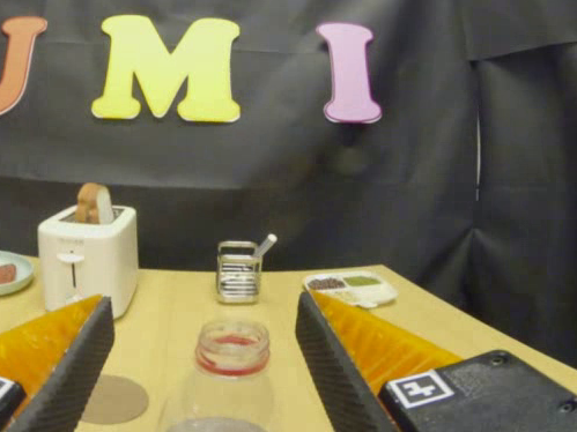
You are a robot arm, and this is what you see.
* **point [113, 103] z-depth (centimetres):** 74.2
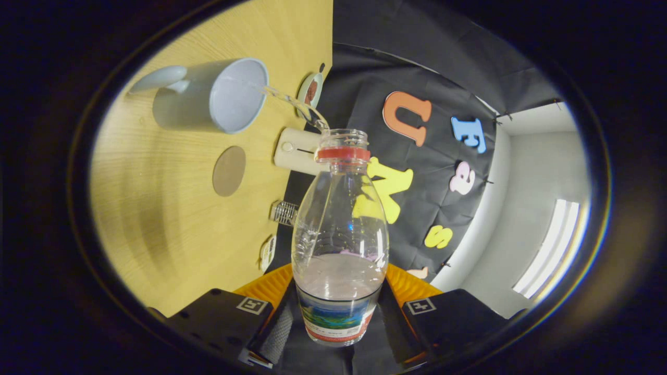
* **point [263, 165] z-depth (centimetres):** 43.7
